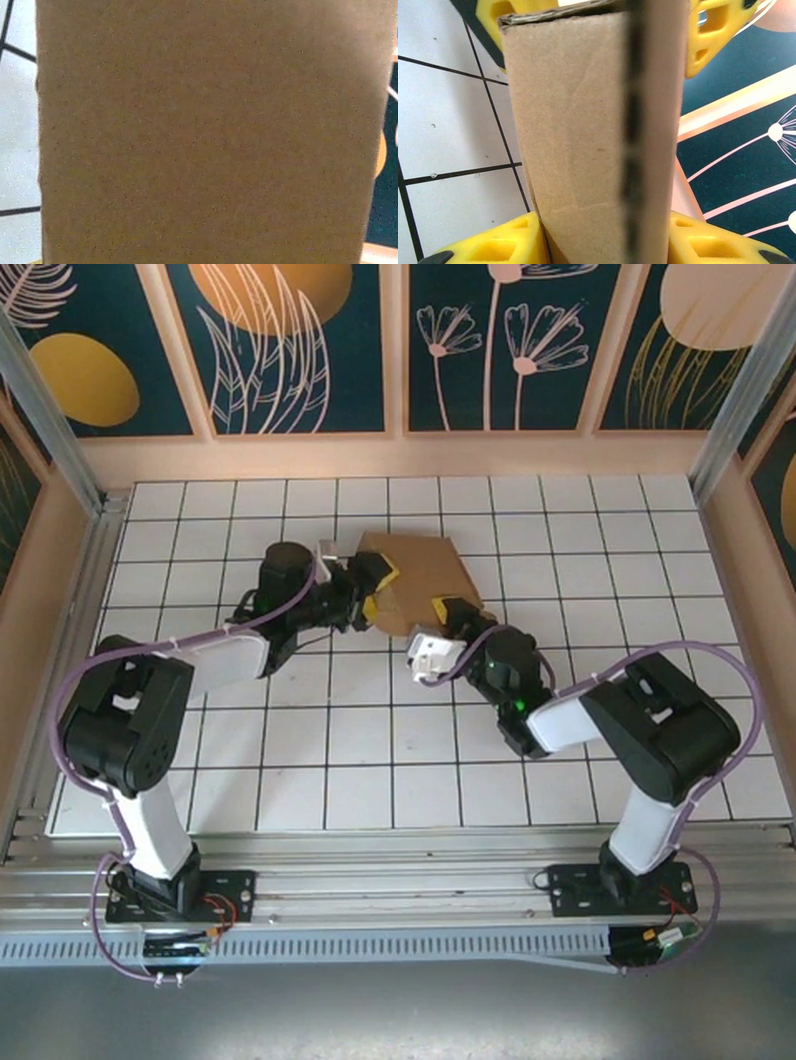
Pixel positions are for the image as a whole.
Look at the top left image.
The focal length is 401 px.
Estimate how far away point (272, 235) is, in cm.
6.3
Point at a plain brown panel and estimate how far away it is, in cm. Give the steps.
Position in the image: (206, 117)
Endpoints: (39, 127), (381, 127)
Span in pixels = 381 - 39 = 342 px
True span ~ 5.0 cm
Distance = focal length * true span / span in pixels = 401 * 5.0 / 342 = 5.9 cm
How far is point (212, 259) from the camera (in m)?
0.06
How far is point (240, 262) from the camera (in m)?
0.06
